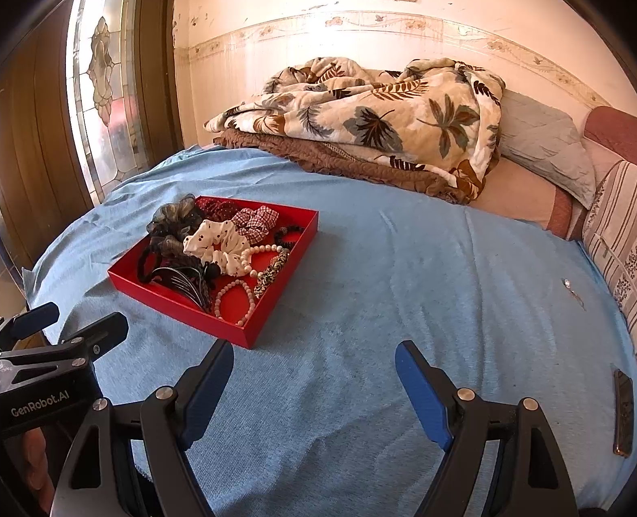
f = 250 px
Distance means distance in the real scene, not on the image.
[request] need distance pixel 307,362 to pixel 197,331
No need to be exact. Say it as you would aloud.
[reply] One hundred twenty-four millimetres.
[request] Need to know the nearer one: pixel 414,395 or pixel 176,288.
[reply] Pixel 414,395.
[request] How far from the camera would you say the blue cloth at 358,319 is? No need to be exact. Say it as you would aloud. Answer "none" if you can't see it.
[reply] Two hundred sixty-five millimetres.
